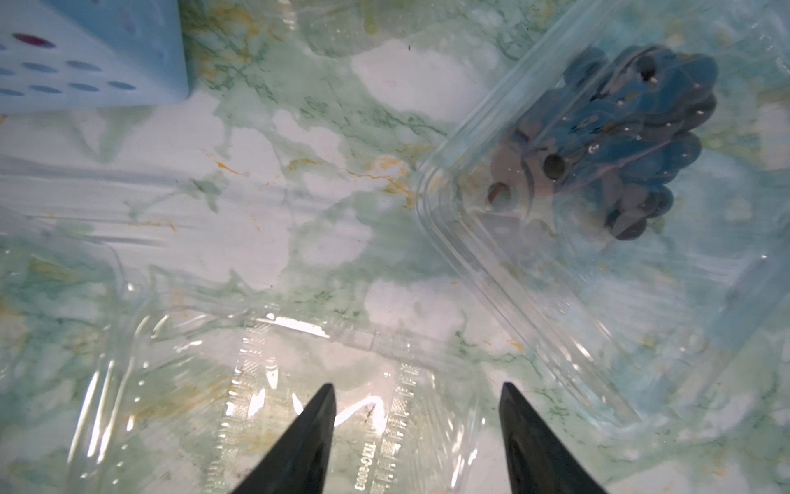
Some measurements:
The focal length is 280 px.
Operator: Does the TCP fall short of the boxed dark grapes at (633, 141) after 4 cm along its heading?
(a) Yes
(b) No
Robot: a
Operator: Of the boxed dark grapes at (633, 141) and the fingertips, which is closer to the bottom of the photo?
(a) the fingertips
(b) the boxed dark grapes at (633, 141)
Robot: a
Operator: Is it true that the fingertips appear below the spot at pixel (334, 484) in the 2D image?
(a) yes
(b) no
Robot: b
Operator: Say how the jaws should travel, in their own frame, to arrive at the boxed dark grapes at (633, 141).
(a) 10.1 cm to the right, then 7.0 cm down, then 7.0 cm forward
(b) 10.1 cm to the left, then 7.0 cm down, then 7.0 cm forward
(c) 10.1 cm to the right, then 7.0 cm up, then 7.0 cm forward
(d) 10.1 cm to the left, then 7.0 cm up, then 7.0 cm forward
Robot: c
